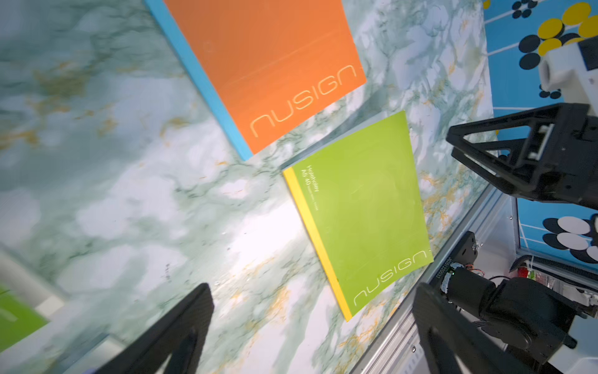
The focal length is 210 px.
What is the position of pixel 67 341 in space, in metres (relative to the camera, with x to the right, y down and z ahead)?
(-0.163, 0.104, 0.141)

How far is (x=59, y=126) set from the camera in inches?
4.97

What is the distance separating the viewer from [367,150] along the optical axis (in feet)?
0.78

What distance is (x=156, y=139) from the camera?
0.493 ft

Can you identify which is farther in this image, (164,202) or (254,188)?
(254,188)

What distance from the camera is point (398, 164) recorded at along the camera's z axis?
25.6cm

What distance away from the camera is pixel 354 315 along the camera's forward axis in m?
0.28

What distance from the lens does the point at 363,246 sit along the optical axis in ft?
0.87

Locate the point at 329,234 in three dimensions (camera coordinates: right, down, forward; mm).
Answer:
(24, 62, 238)

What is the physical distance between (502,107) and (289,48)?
51.3cm

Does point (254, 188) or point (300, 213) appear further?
point (300, 213)

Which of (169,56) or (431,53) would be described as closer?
(169,56)

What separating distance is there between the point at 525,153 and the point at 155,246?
305mm

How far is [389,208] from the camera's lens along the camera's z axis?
266 millimetres

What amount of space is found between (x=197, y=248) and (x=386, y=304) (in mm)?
290

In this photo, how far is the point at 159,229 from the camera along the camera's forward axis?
15.9 cm
